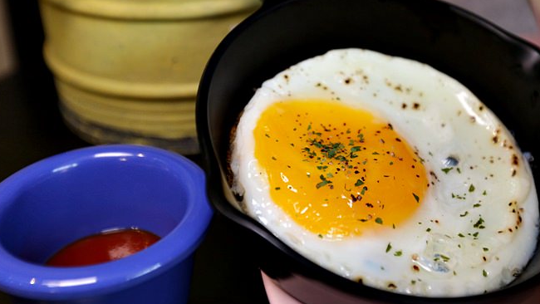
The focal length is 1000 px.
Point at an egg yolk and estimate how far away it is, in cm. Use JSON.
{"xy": [337, 168], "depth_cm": 36.7}
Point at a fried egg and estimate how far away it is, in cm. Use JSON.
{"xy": [386, 176], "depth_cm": 36.5}
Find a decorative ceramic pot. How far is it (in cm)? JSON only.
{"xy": [147, 29], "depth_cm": 43.0}
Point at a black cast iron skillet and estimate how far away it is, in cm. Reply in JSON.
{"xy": [425, 43], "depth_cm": 42.6}
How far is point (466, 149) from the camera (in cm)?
39.6
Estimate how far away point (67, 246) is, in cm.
37.2
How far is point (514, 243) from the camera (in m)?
0.354
